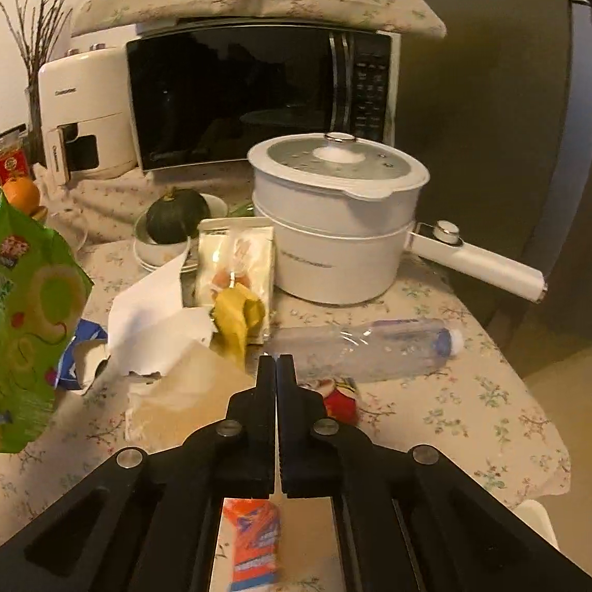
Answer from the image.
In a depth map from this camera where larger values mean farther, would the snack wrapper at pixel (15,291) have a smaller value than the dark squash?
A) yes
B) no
A

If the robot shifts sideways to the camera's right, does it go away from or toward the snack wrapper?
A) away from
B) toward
A

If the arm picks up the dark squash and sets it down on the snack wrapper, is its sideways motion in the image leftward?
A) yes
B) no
A

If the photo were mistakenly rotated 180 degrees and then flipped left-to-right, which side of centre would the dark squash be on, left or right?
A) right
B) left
B

